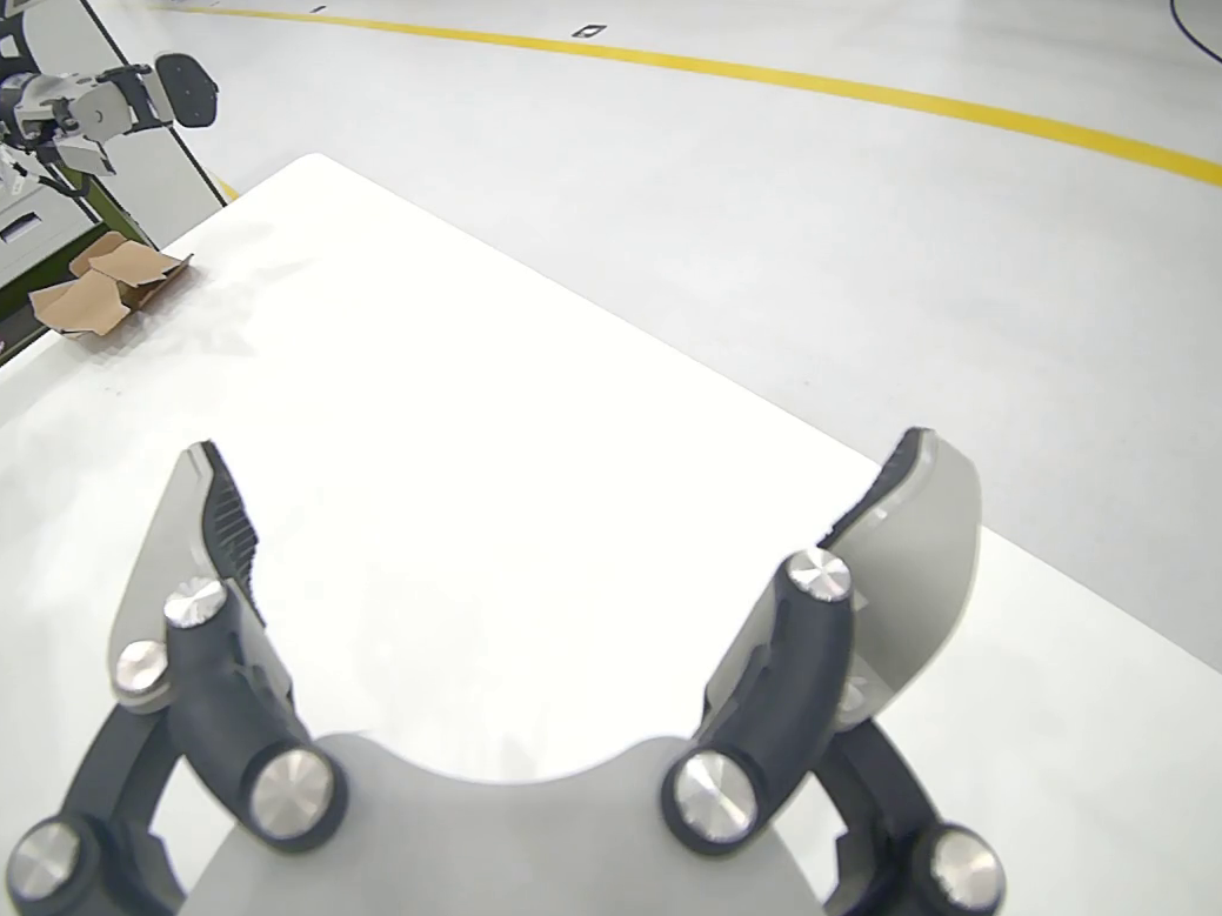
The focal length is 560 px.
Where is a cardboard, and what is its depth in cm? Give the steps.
Location: (118, 273)
Opposite edges: (54, 328), (149, 247)
Apparent size = √((149 - 54)² + (328 - 247)²) = 125 px
Real size ≈ 12.5 cm
Depth = focal length × real size / apparent size = 560 × 12.5 / 125 = 56.0 cm
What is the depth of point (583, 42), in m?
2.22
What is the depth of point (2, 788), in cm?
31.7
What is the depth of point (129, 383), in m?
0.53
